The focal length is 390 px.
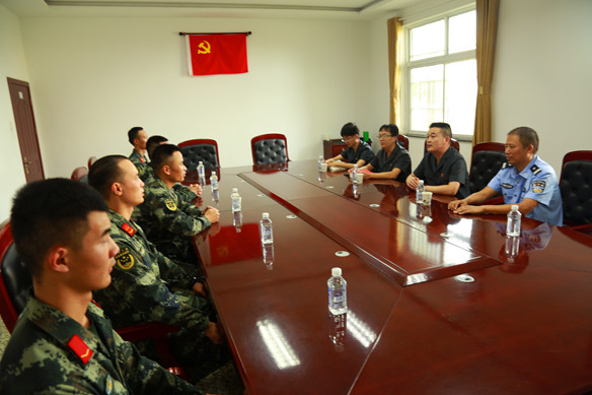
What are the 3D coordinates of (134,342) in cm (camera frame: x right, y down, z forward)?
(-63, 57, 152)

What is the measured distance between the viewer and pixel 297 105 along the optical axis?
7.11m

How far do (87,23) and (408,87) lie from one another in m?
5.21

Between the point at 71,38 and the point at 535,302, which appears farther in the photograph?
the point at 71,38

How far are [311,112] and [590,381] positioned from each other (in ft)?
21.8

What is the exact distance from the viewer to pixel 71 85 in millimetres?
6019

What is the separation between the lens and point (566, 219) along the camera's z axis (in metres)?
2.60

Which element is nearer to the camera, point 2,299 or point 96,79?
point 2,299

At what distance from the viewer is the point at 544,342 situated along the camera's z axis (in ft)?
3.40

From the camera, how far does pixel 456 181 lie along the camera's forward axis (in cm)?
290

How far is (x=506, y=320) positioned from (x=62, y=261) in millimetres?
1184

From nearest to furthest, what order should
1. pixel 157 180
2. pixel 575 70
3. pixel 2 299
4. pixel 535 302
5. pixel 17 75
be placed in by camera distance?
1. pixel 2 299
2. pixel 535 302
3. pixel 157 180
4. pixel 575 70
5. pixel 17 75

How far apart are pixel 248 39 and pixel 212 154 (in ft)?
8.65

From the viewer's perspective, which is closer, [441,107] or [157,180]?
[157,180]

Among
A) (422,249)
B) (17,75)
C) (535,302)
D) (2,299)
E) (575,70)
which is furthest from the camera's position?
(17,75)

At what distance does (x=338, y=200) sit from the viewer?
273 centimetres

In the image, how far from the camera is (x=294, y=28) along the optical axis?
687 centimetres

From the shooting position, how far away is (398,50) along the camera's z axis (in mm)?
6455

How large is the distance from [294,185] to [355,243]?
1605mm

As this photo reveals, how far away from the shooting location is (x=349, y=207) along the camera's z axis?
8.27ft

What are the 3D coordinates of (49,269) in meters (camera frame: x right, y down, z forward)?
(-0.52, 0.15, 0.83)

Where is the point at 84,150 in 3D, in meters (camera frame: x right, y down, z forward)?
(-3.36, -0.74, 6.22)

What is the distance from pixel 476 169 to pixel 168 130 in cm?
490
